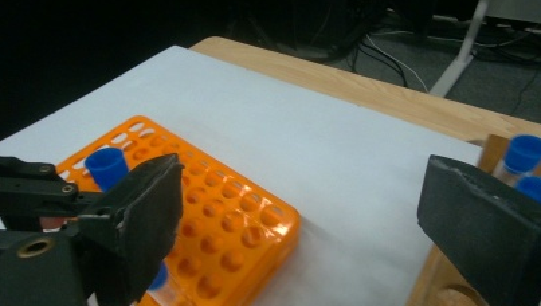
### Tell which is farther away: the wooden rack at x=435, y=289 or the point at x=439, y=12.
It would be the point at x=439, y=12.

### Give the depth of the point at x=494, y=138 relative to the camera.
It's roughly 0.211 meters from the lens.

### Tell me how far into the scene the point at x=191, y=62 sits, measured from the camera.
0.526 meters or so.

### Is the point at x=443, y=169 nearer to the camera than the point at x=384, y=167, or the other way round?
Should be the point at x=443, y=169.

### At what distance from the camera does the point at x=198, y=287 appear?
It's roughly 0.198 meters from the lens.

